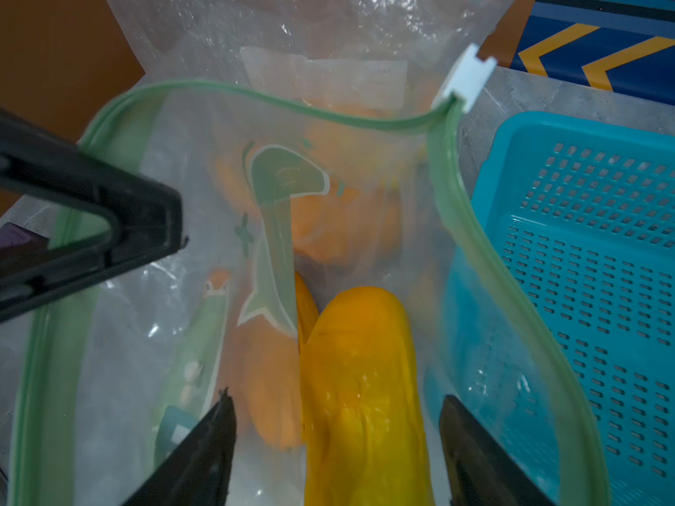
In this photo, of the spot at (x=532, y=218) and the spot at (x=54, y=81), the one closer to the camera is the spot at (x=532, y=218).
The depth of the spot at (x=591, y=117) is 37.2 centimeters.
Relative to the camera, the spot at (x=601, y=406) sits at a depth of 25.9 centimeters.
